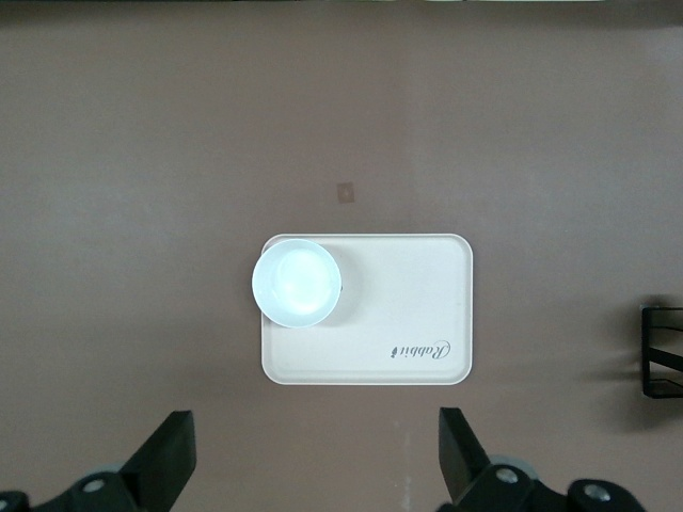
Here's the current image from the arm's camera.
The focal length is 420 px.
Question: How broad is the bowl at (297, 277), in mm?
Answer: 120

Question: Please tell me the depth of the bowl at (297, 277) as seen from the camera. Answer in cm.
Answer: 59.0

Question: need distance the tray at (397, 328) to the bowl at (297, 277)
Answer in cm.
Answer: 16.3

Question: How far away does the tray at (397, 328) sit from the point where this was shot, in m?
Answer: 0.605

